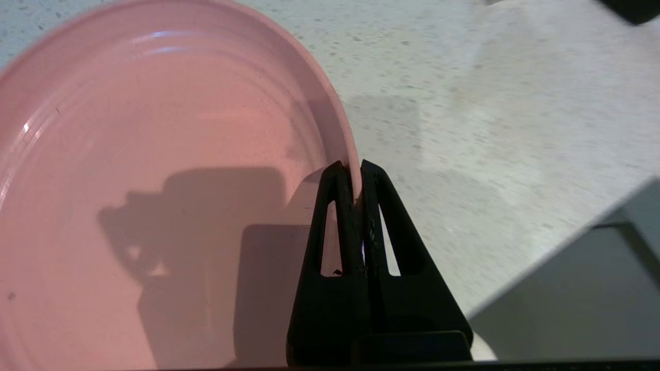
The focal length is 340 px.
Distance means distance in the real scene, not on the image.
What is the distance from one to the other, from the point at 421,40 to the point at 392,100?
53mm

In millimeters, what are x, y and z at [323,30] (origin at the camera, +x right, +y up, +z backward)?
(-5, 112, -236)

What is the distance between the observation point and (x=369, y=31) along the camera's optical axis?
0.24 metres

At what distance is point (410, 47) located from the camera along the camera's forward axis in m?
0.24

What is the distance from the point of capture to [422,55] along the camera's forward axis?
237 millimetres

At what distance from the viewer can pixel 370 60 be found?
23.5cm

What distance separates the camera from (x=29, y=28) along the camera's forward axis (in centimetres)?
20.8

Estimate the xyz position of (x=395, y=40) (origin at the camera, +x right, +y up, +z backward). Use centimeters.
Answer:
(4.6, 10.6, -24.0)

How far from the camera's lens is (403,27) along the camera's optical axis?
244mm

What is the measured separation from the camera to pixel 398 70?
0.23 metres

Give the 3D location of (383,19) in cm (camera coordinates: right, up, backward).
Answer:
(3.9, 12.4, -24.5)

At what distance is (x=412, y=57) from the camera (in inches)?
9.33

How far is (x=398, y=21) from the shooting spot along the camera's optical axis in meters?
0.24
